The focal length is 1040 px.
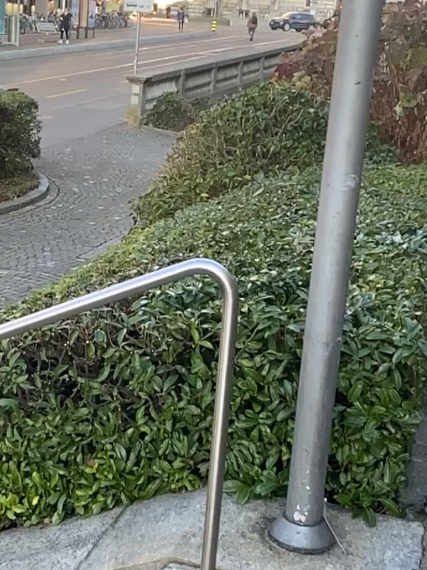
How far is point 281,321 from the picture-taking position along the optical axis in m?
4.18

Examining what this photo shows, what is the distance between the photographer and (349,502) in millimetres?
3511

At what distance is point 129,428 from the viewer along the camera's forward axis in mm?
3809

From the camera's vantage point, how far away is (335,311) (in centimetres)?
321

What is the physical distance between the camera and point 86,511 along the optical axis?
150 inches

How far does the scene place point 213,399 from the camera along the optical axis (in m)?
2.68

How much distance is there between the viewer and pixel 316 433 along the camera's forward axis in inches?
127
